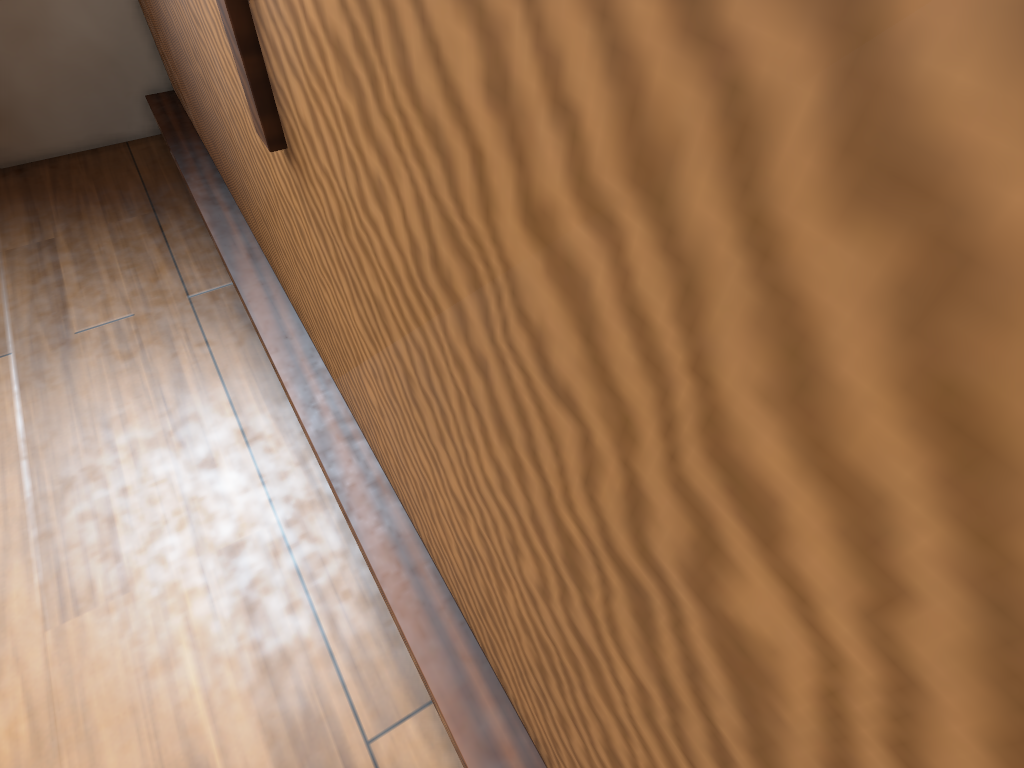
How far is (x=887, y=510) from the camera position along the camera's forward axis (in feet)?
0.491

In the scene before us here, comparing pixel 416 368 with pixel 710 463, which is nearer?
pixel 710 463

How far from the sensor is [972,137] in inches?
4.07

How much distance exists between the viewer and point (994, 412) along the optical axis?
0.388 ft

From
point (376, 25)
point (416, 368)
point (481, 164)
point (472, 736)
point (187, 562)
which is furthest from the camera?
point (187, 562)

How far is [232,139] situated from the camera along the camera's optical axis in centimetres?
106.2

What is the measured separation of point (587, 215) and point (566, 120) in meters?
0.033

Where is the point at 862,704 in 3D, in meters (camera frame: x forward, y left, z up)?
(0.187, -0.112, -0.102)

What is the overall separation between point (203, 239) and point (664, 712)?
67.96 inches

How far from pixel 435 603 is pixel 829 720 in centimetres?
76.4

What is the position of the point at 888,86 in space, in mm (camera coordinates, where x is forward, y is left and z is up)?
(112, -72, 57)

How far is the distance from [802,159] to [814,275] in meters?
0.027

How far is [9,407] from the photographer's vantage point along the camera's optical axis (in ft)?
4.127

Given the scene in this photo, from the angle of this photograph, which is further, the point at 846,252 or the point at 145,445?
the point at 145,445

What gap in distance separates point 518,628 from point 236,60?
64.1 cm

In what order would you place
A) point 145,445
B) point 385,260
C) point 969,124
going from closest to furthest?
point 969,124 < point 385,260 < point 145,445

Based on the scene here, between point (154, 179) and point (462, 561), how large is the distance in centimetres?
175.2

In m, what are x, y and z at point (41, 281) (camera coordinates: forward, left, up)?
(1.512, 1.215, 0.265)

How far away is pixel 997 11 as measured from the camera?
0.094m

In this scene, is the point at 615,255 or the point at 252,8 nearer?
the point at 615,255

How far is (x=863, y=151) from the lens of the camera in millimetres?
120

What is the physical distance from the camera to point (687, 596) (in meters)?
0.259

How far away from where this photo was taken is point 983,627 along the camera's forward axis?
0.139 meters
